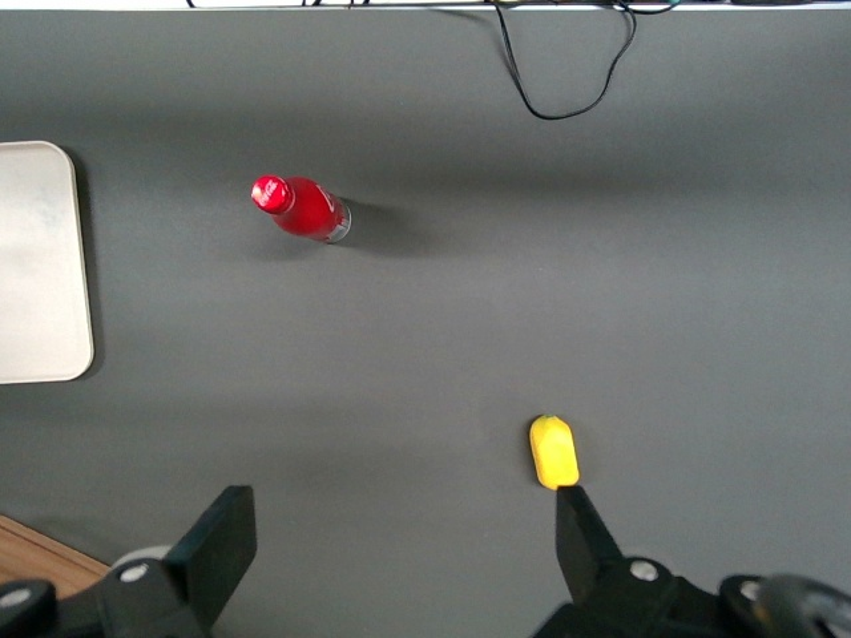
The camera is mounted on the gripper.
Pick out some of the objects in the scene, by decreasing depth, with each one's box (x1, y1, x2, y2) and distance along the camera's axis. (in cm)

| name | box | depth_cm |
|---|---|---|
| yellow object | [529, 415, 580, 490] | 57.9 |
| red bottle | [251, 175, 351, 243] | 44.0 |

